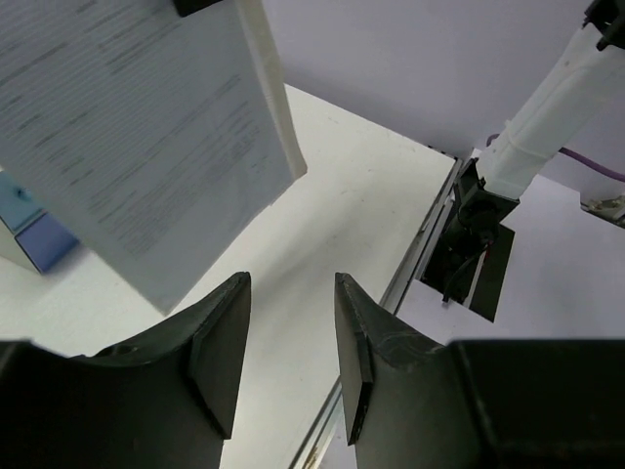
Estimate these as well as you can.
Estimate depth: pixel 287,180. Answer in millimeters.
About 444 millimetres from the camera.
What's the depth of pixel 606,106 in this frame in millimeters?
Looks like 643 millimetres.
Kindly provide the distance between pixel 341,52 and pixel 606,106. Answer in millimeters.
approx 495 millimetres
How far is pixel 341,52 from where the picture was taken in millimeters?
Around 806 millimetres.
please estimate depth for pixel 92,159
Answer in millimeters.
The camera is 253 millimetres from pixel 92,159.
Is pixel 467,155 set back farther from the camera than pixel 145,356?
Yes
